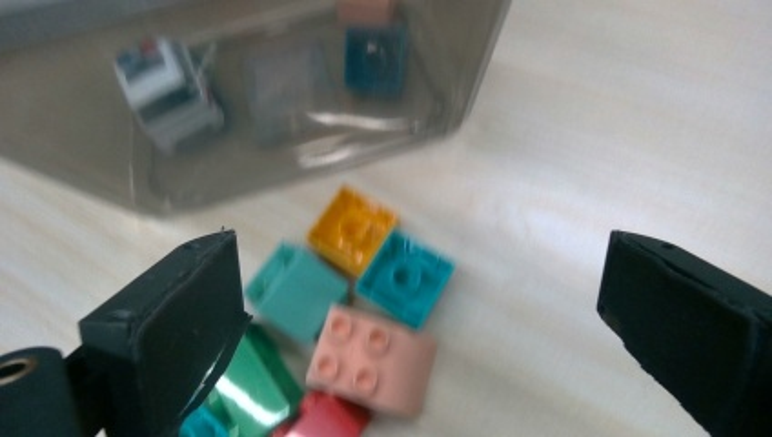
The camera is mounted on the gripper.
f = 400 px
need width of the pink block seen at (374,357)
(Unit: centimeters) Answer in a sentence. The pink block seen at (374,357) is approximately 3.3 cm in width.
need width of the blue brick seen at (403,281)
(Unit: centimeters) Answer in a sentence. The blue brick seen at (403,281) is approximately 3.2 cm in width.
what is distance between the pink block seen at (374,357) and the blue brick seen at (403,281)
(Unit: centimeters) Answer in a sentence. The blue brick seen at (403,281) lies at a distance from the pink block seen at (374,357) of about 3.4 cm.
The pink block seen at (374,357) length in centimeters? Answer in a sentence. Tip to tip, the pink block seen at (374,357) measures about 4.7 cm.
